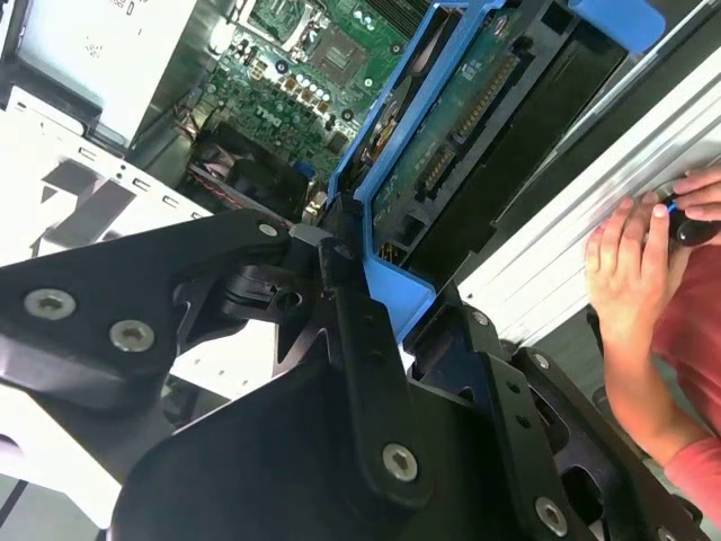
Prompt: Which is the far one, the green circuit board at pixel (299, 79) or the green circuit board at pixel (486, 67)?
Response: the green circuit board at pixel (299, 79)

